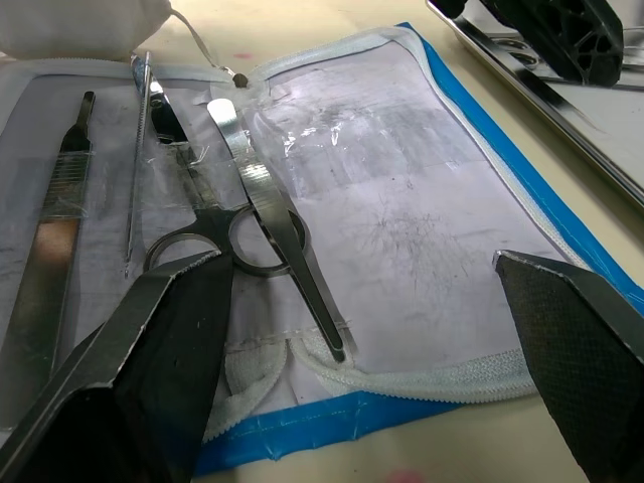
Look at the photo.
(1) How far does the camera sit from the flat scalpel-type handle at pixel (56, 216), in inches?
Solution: 4.2 inches
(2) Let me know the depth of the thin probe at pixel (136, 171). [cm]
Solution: 11.8 centimetres
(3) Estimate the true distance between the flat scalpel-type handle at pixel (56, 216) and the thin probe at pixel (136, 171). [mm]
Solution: 25 millimetres
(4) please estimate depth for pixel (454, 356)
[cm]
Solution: 8.3 centimetres
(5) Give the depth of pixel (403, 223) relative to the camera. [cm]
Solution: 10.8 centimetres
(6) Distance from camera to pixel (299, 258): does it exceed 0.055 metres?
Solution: yes
